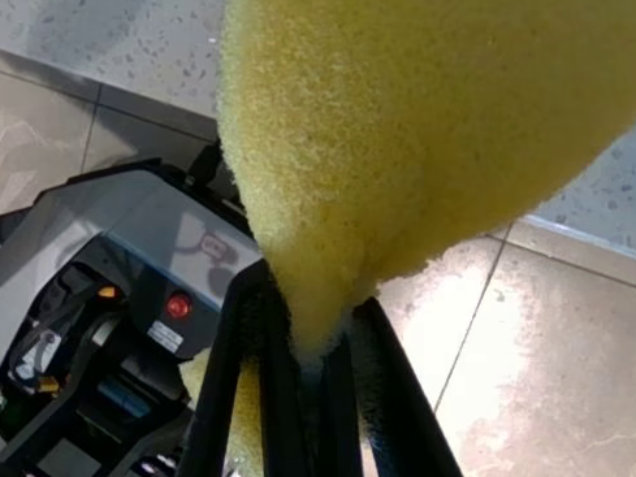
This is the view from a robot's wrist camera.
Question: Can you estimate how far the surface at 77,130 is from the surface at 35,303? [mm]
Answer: 328

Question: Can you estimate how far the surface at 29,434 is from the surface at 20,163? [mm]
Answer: 500

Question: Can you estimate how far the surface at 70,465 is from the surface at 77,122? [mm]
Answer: 545

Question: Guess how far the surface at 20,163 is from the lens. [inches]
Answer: 51.2

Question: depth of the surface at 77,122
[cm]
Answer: 127.4

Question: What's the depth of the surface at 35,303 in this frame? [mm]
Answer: 1063

